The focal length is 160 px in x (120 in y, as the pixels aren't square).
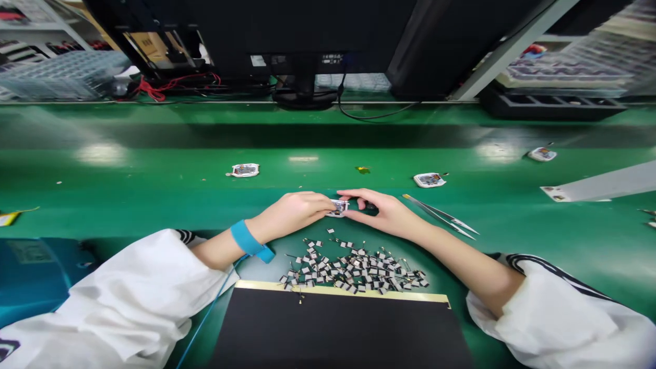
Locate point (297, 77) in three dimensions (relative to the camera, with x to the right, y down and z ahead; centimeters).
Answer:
(-8.9, -38.7, 45.2)

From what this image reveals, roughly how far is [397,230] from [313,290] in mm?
147

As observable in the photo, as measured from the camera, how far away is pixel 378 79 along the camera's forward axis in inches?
22.14

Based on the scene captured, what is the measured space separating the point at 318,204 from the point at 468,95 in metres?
0.643

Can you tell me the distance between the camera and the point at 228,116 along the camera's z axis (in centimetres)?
53.5

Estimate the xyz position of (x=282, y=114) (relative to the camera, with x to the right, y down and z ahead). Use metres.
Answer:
(-0.161, -0.318, 0.553)

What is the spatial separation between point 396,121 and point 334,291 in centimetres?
53.4

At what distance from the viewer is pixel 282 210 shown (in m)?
0.194

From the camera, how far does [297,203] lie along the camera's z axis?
19.3 centimetres

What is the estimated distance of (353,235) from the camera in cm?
24.8

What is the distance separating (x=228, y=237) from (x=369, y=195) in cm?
19.9

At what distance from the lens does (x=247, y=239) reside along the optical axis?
0.178 meters

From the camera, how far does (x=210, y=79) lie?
16.74 inches

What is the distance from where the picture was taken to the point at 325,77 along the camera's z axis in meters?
0.536

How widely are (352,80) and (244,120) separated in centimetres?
39.3

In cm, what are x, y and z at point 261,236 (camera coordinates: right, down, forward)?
(-8.2, 8.5, 18.5)

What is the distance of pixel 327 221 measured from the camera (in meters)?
0.255
